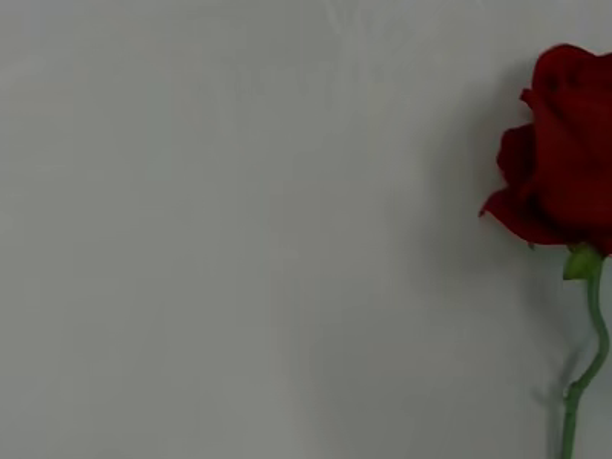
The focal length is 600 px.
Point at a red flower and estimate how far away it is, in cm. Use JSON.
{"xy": [611, 153], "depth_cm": 19.8}
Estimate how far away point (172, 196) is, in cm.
23.2
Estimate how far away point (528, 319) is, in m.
0.270
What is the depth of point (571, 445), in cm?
28.4
